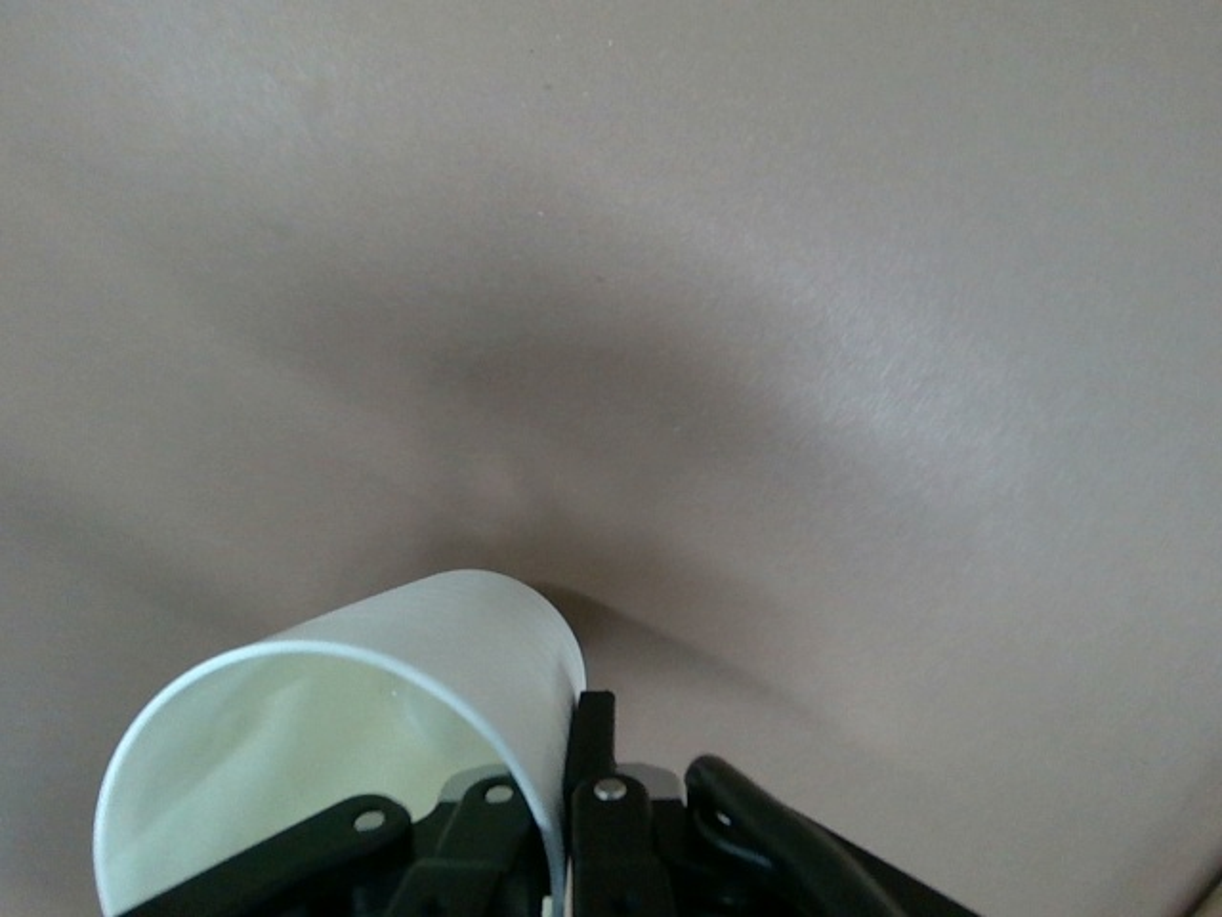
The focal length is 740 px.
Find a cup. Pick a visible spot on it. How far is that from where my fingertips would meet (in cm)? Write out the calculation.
Where the fingertips would meet: pixel (567, 730), depth ≈ 16.4 cm
Cup: pixel (443, 677), depth ≈ 11.8 cm
Ahead = object depth - fingertip depth = 11.8 - 16.4 = -4.6 cm
Right of the fingertips ≈ -1.7 cm
Down from the fingertips ≈ -2.5 cm
Distance = √(ahead² + right² + down²) = √((-4.6)² + (-1.7)² + (-2.5)²) = 5.5 cm
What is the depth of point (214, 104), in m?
0.192
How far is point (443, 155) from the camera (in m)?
0.187
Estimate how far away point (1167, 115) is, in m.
0.166
